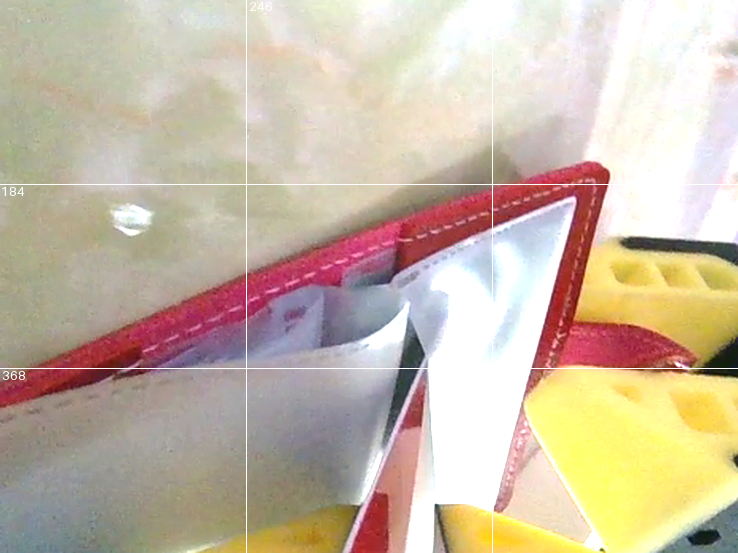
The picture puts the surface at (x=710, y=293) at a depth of 15 centimetres.
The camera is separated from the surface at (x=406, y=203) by 10 centimetres.
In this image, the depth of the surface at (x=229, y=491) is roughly 8 centimetres.
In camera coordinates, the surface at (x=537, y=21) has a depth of 11 centimetres.
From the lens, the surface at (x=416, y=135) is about 9 centimetres away.
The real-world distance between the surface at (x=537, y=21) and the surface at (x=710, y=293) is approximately 8 centimetres.
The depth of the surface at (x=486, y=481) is 15 centimetres.
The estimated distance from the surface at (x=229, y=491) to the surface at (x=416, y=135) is 5 centimetres.
